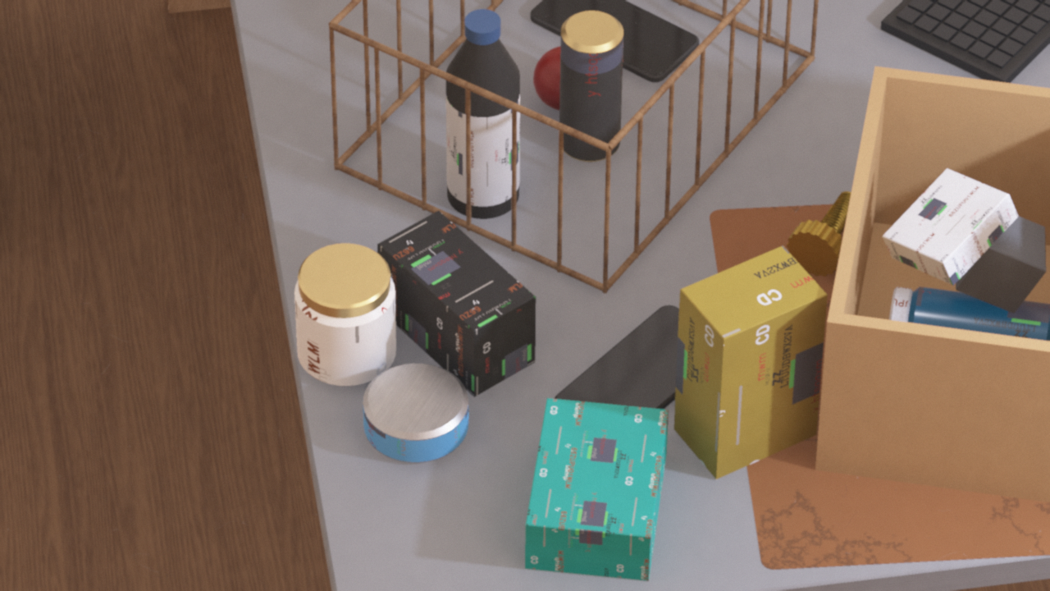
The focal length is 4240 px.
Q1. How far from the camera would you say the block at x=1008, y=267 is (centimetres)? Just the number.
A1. 340

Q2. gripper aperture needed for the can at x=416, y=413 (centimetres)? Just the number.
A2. 8

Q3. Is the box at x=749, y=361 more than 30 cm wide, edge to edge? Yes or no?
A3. no

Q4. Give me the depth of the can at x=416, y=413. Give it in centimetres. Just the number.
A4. 340

